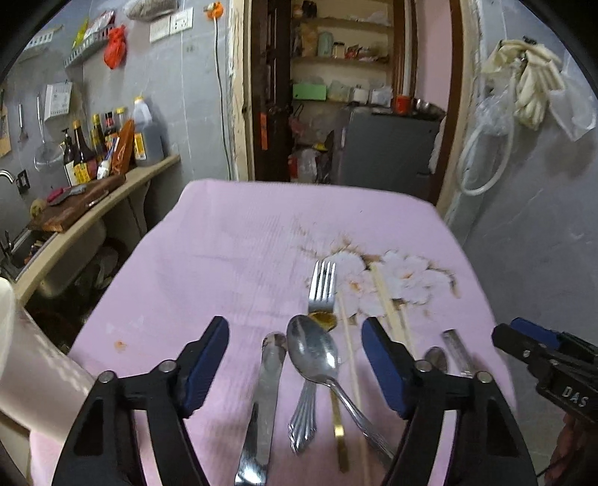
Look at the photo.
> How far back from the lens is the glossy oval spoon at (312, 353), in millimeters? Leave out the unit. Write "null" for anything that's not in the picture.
161
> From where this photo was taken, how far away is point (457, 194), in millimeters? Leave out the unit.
606
